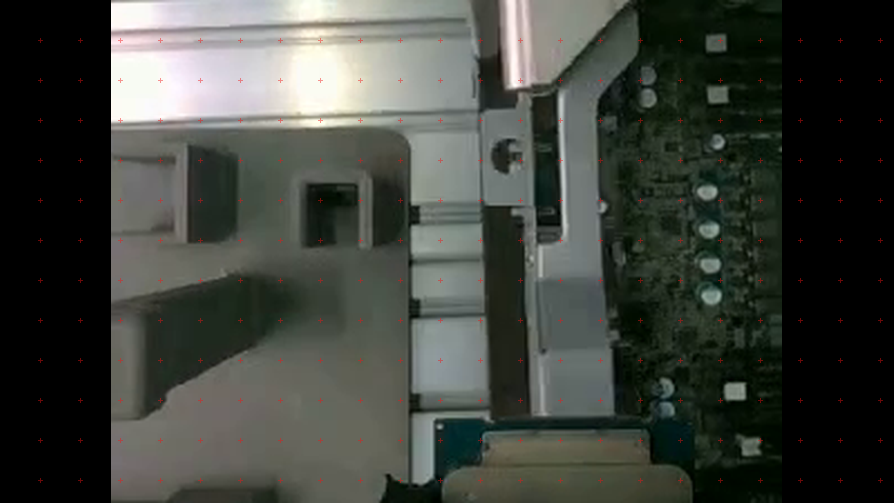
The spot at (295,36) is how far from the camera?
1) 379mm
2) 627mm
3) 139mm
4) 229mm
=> 1)
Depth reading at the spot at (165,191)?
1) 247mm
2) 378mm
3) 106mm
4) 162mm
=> 2)
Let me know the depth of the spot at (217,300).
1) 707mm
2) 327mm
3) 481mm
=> 2)
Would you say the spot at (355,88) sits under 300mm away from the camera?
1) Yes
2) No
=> 2)
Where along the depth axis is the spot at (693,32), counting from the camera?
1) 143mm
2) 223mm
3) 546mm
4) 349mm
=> 4)
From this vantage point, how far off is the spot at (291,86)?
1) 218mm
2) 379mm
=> 2)
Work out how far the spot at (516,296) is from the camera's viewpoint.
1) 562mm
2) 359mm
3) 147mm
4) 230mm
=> 2)
